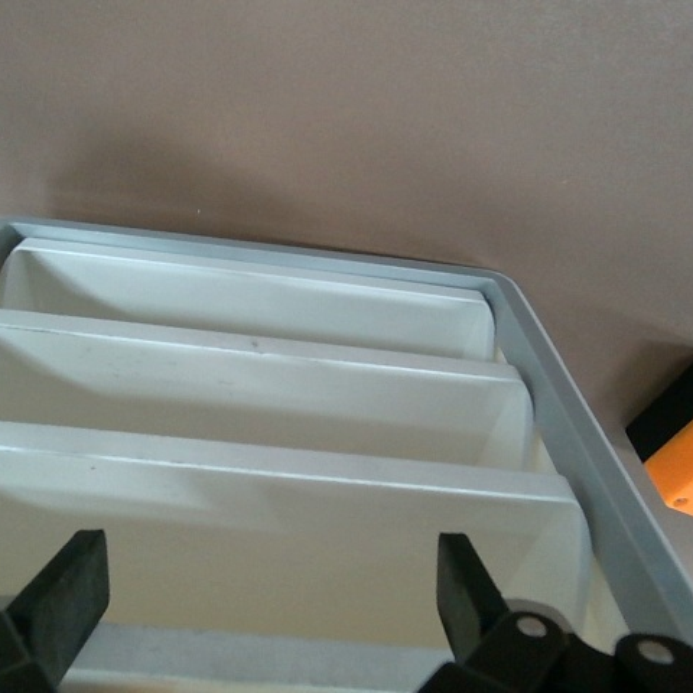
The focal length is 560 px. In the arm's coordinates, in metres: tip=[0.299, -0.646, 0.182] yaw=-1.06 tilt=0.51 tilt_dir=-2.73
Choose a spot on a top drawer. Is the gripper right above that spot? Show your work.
Top drawer: at (277, 659)
Going straight down, the gripper lands at: (274, 564)
Gap right in the picture ≈ 0.003 m
Gap up in the picture ≈ -0.002 m
Picture right, in the arm's axes = (cos(yaw), sin(yaw)) = (cos(-1.06), sin(-1.06)) = (0.489, -0.872)
Picture up, in the arm's axes = (-sin(yaw), cos(yaw)) = (0.872, 0.489)
Move = gap right * picture right + gap up * picture up = 0.003 * (0.489, -0.872) + (-0.002) * (0.872, 0.489) = (0.000, -0.004) m
Goal = tip + move = (0.299, -0.646) + (0.000, -0.004) = (0.299, -0.650) m
Length of the move = sqrt(0.000^2 + (-0.004)^2) = 0.004 m
Lined up (within 0.02 m)? 0.004 < 0.02, so yes
